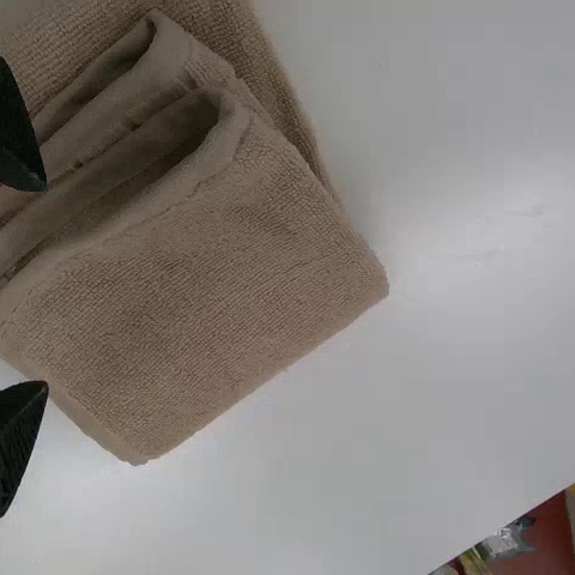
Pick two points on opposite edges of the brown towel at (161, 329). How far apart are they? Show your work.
Actual span ≈ 18.2 cm
Edges: (79, 423), (306, 164)
Apparent span = √((306 − 79)² + (423 − 164)²) = 344 px
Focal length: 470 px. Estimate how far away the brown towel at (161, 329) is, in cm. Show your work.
Depth = focal length × actual span / apparent span = 470 × 18.2 / 344 = 24.9 cm
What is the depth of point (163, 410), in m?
0.264
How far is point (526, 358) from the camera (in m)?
0.370
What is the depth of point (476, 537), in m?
0.452
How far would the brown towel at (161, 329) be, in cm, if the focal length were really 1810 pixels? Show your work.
Depth = focal length × actual span / apparent span = 1810 × 18.2 / 344 = 95.8 cm
